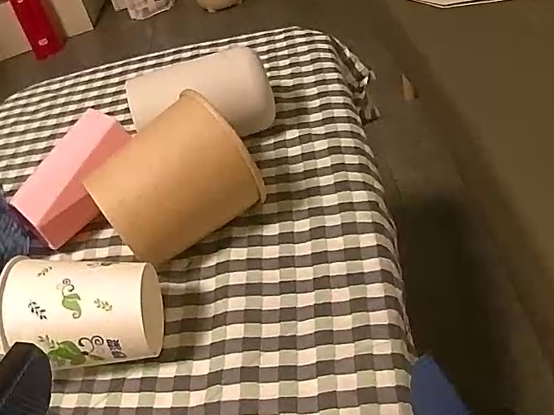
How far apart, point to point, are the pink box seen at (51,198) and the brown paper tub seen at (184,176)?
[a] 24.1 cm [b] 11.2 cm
b
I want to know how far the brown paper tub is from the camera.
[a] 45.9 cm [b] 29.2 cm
b
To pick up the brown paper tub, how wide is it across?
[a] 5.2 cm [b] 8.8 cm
b
